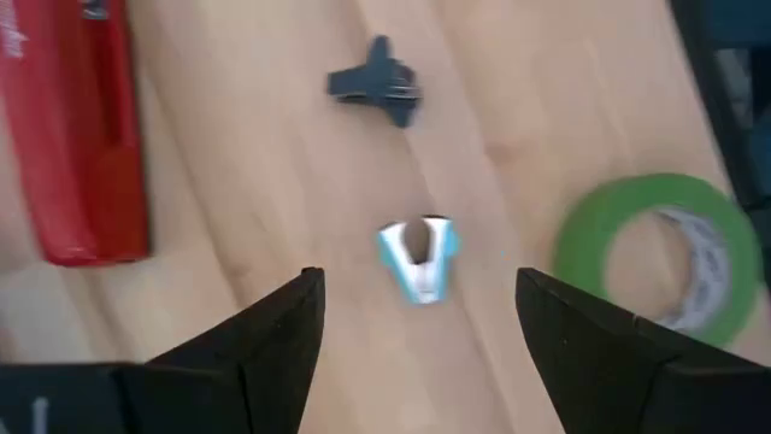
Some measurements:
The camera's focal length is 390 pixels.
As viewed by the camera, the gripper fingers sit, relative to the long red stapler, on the right.
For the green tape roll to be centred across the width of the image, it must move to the left.
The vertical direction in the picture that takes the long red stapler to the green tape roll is down.
